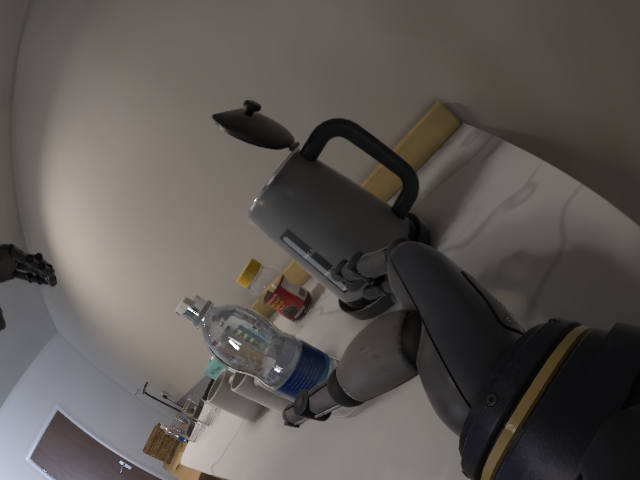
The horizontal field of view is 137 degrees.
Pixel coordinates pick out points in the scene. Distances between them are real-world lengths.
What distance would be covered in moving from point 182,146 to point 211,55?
0.245 metres

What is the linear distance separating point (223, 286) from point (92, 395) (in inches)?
120.69

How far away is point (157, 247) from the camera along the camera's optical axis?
31.90 inches

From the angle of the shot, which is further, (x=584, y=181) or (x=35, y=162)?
(x=35, y=162)

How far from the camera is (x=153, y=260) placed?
0.851 meters

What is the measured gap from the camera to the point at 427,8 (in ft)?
1.165

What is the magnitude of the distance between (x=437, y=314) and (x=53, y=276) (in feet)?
1.579

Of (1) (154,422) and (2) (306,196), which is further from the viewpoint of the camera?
(1) (154,422)

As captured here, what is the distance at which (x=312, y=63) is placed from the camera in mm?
461

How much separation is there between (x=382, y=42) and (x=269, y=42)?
231mm

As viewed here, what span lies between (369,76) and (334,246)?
373 mm

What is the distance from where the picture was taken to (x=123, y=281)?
3.208 feet

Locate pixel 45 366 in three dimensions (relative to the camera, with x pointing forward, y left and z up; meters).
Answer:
(1.677, 3.229, -1.488)

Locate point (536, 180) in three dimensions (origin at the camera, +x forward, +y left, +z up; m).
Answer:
(0.210, -0.226, 0.062)

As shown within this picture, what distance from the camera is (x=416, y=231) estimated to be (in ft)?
1.167

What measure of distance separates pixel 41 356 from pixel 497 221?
4049 millimetres

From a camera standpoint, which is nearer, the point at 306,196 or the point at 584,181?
the point at 306,196

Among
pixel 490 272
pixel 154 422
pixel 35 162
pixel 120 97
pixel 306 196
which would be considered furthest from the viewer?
pixel 154 422

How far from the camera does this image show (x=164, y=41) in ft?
1.485

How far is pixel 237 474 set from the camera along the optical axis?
322 millimetres

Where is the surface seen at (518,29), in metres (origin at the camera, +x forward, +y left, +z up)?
(0.322, -0.416, 0.441)

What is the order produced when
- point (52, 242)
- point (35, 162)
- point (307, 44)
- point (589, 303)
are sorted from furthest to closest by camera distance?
1. point (52, 242)
2. point (35, 162)
3. point (307, 44)
4. point (589, 303)

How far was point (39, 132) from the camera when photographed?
63.5 centimetres
